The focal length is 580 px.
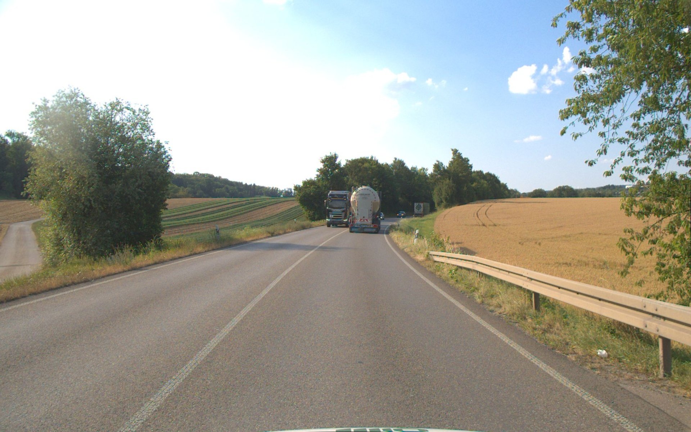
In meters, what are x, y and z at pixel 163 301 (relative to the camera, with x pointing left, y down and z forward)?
(3.26, 1.48, 10.09)

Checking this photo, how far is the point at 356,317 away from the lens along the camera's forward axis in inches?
346

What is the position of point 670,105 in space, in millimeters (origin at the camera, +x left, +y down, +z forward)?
(-6484, -2079, 11809)

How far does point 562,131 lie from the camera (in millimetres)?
12013

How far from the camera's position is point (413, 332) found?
7.79 meters

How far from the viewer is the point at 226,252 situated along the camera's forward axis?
23.3m

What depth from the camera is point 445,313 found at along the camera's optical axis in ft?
31.0

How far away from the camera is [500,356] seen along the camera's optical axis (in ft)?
21.3

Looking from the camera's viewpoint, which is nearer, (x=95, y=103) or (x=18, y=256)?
(x=95, y=103)

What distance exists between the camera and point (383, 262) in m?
19.5

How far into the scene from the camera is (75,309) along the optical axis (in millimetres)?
9143

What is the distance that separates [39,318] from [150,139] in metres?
24.0

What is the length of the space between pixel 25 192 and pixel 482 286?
24.5m

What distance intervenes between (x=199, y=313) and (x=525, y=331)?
4.85m

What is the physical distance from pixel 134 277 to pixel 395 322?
8.08 meters

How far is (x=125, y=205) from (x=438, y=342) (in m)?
26.5

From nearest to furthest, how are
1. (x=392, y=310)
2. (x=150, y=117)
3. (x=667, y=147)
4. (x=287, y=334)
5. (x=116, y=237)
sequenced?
(x=287, y=334), (x=392, y=310), (x=667, y=147), (x=116, y=237), (x=150, y=117)

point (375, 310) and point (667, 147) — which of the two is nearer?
point (375, 310)

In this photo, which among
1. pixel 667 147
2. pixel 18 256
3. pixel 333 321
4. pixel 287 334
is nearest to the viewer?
pixel 287 334

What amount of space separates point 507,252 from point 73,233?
30613 mm

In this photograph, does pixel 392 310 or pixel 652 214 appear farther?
pixel 652 214

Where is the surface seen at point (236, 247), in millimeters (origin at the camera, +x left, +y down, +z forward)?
(5192, 1531, 26373)

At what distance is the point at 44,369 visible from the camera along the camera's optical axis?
562 cm
